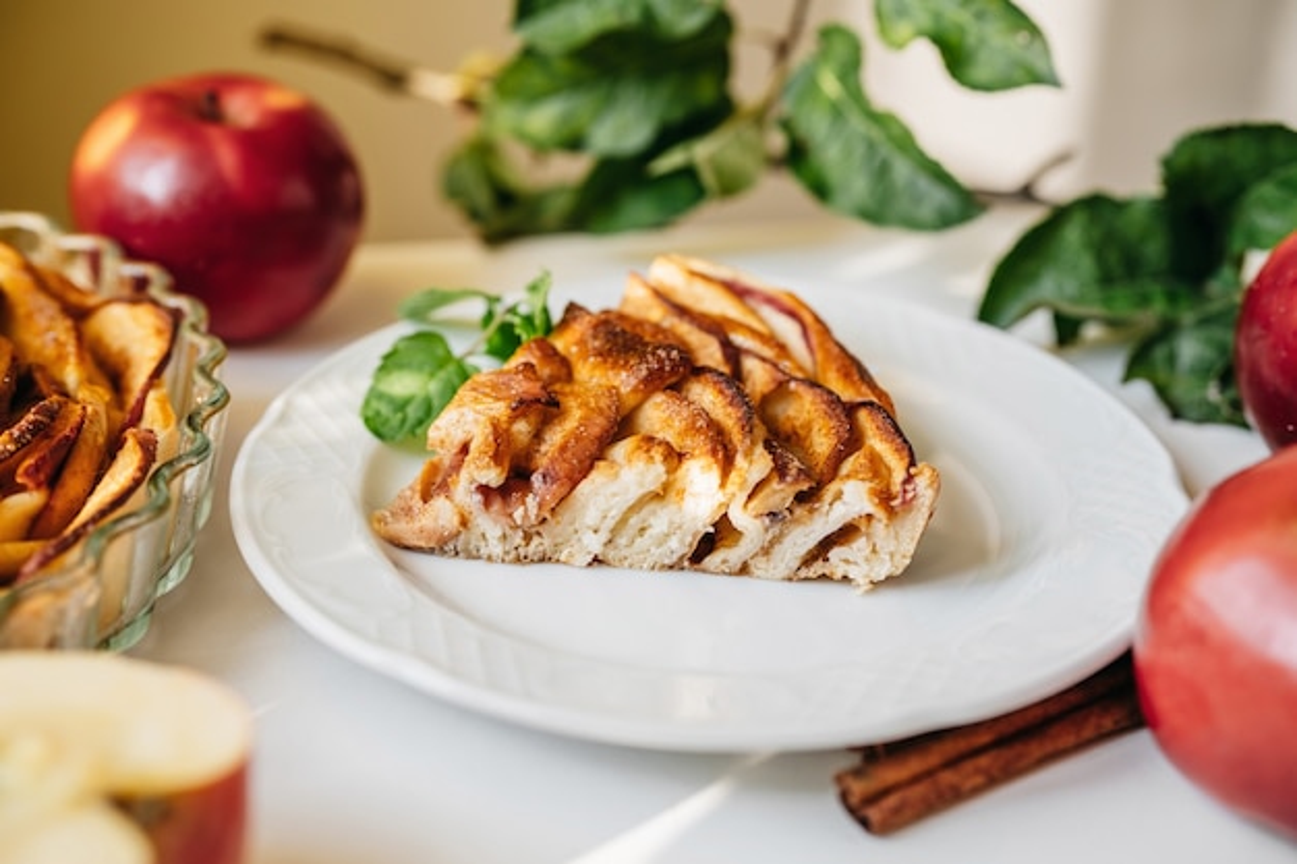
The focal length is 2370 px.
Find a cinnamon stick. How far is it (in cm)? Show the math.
Location: (985, 751)
Edges: (844, 804), (1134, 693)
Apparent size = sqrt((1134 - 844)^2 + (804 - 693)^2) = 311 px
Real size: about 6.3 cm
Depth = focal length * real size / apparent size = 2370 * 6.3 / 311 = 48.0 cm
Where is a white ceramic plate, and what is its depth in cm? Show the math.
Location: (736, 637)
Edges: (264, 587), (1167, 529)
Apparent size = sqrt((1167 - 264)^2 + (587 - 529)^2) = 905 px
Real size: about 20.1 cm
Depth = focal length * real size / apparent size = 2370 * 20.1 / 905 = 52.6 cm
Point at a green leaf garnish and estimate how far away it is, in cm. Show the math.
Location: (438, 363)
Edges: (363, 421), (548, 274)
Apparent size = sqrt((548 - 363)^2 + (421 - 274)^2) = 236 px
Real size: about 5.8 cm
Depth = focal length * real size / apparent size = 2370 * 5.8 / 236 = 58.2 cm
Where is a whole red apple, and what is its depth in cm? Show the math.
Location: (224, 195)
Edges: (92, 121), (347, 262)
Apparent size = sqrt((347 - 92)^2 + (262 - 121)^2) = 291 px
Real size: about 7.9 cm
Depth = focal length * real size / apparent size = 2370 * 7.9 / 291 = 64.3 cm
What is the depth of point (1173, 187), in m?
0.670
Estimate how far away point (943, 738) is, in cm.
48.6
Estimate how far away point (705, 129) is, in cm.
74.6
